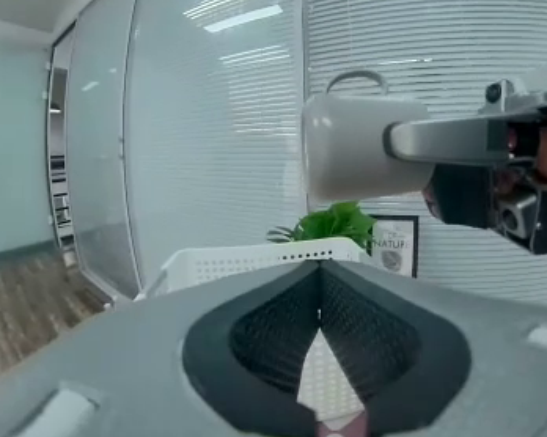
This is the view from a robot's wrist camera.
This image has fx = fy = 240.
The cup at (359,146) appears at a camera distance of 13.5 cm.
The scene depth at pixel (239,88) is 82.8 cm.
The z-distance from the camera to pixel (170,66) is 98.4 cm.
Pixel (494,76) appears at a camera distance of 42.3 cm.
Relative to the camera, pixel (145,216) sits at a depth of 133.3 cm.
Pixel (543,142) is at a depth of 8.9 cm.
In the depth comparison of pixel (227,55) and pixel (450,27), the closer one is pixel (450,27).
